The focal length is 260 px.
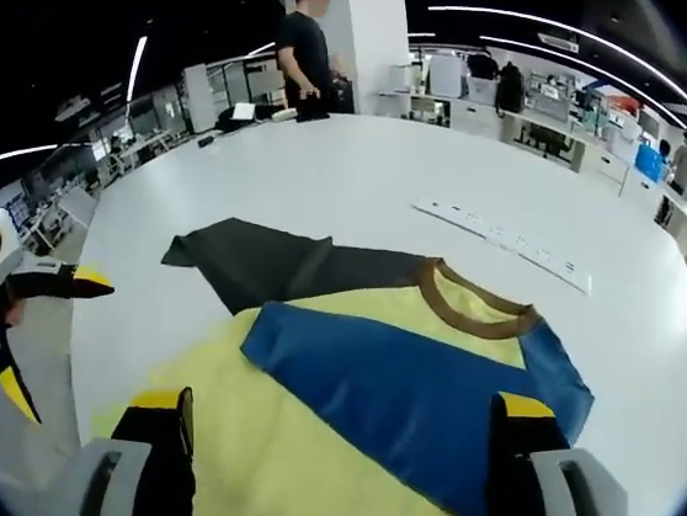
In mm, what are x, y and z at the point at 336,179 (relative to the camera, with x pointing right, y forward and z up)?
(-12, 482, 151)

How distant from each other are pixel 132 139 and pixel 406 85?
530.0 cm

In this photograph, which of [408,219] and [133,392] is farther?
[408,219]

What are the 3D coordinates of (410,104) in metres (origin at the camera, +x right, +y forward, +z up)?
(0.712, 2.344, 1.632)

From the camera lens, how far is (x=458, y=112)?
178.4 cm

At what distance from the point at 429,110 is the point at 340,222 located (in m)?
2.586

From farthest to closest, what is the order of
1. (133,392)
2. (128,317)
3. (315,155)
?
1. (315,155)
2. (128,317)
3. (133,392)

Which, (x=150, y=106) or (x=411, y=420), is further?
(x=150, y=106)

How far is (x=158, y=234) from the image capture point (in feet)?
1.372

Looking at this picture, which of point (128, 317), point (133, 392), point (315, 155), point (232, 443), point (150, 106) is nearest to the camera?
point (232, 443)

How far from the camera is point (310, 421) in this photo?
16.7 cm

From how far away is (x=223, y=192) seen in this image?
51.1cm

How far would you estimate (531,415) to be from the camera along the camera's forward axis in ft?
0.211

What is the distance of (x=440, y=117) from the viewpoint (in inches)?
86.19

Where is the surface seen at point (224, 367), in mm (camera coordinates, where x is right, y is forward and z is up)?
(-109, 206, -100)

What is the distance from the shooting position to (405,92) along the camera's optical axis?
2037mm

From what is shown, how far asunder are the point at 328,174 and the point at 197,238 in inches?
10.95

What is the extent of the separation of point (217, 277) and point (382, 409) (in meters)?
0.247

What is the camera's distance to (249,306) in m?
0.261

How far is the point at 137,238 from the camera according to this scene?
0.426 m

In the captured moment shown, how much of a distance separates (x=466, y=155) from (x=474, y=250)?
376 millimetres

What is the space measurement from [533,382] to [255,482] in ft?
0.775
